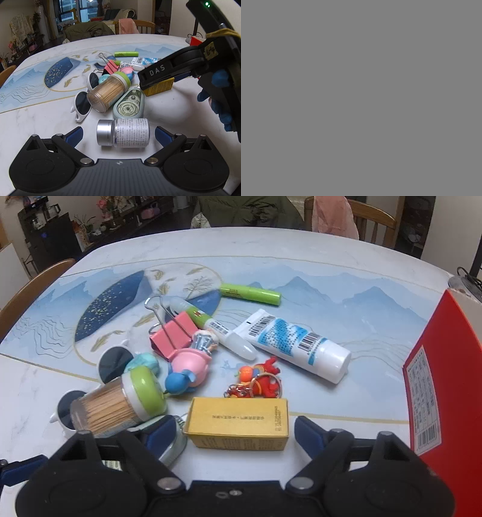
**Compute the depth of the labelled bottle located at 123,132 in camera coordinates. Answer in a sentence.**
The depth is 135 millimetres.

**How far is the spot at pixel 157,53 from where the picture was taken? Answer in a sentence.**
That's 390 millimetres.

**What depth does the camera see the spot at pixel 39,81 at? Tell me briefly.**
Around 295 millimetres.

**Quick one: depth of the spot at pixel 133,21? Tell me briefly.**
979 millimetres or so.

